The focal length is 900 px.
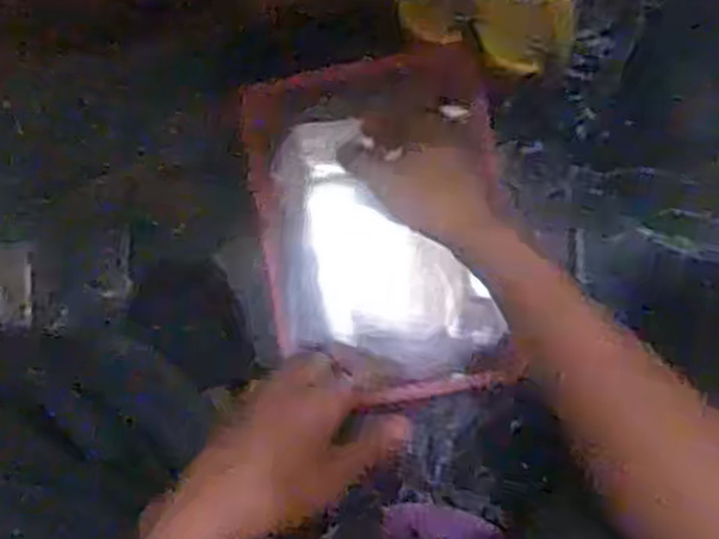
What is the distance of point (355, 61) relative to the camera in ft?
2.418

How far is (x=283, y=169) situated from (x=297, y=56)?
0.091m

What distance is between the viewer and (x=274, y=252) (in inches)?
28.92

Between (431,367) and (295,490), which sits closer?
(295,490)

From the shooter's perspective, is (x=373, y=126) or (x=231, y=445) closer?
(x=231, y=445)

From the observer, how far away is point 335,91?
0.740 metres

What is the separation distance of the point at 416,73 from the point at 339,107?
7.0 centimetres

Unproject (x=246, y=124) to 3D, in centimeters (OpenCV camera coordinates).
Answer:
(-9.2, -11.7, 72.3)

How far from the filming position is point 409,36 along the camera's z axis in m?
0.735

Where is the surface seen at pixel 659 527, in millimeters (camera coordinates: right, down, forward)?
(147, 126, 447)

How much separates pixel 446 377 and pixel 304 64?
0.913 ft

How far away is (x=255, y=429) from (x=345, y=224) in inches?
12.74

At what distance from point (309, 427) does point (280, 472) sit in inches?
1.03

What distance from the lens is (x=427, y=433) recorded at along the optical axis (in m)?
0.793

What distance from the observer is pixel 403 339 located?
2.381ft

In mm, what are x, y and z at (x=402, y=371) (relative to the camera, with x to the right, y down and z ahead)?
(34, 82, 724)

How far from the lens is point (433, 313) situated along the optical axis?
2.398ft

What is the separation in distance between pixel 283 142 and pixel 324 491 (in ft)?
1.191

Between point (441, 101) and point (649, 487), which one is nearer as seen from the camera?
point (649, 487)

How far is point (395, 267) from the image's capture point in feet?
2.406

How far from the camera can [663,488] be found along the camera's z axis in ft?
1.487
